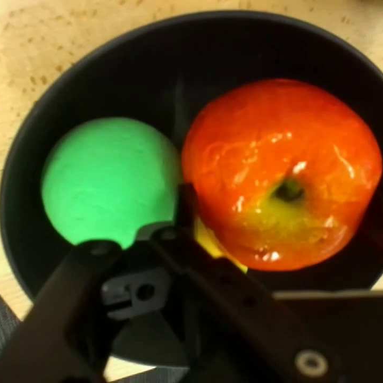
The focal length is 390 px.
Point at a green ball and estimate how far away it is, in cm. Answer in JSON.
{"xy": [110, 178], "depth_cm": 14.3}
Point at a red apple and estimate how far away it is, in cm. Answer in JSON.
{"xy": [280, 138], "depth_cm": 13.6}
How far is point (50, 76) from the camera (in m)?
0.18
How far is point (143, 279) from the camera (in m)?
0.11
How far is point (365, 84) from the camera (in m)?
0.15
